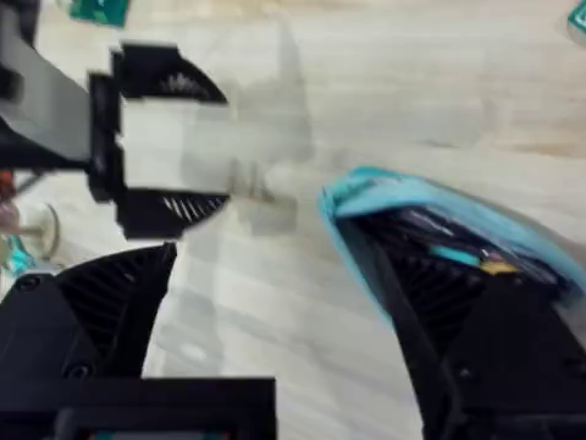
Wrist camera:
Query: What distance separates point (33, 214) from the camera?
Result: Approx. 79.4 cm.
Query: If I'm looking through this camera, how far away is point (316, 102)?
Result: Approx. 50.8 cm.
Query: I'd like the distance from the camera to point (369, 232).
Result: Approx. 41.5 cm.
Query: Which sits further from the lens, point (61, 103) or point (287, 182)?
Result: Point (287, 182).
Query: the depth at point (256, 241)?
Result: Approx. 54.4 cm.
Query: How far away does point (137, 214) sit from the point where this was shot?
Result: Approx. 37.2 cm.
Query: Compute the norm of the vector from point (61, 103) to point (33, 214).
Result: Approx. 56.5 cm.
